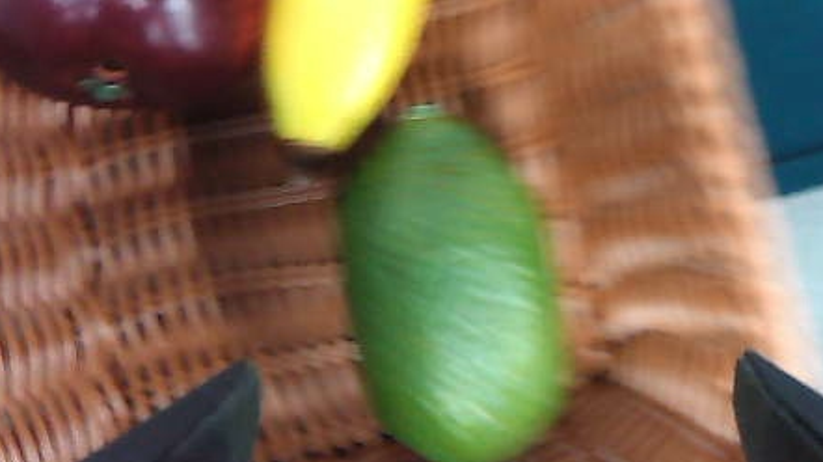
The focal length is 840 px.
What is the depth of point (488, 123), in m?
0.239
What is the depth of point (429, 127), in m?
0.192
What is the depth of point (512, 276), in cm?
18.0
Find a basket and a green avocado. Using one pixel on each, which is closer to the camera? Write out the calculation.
Basket: at (90, 259), depth: about 21.7 cm
Green avocado: at (451, 278), depth: about 17.8 cm
Compare the depths: 17.8 < 21.7
Closer: green avocado
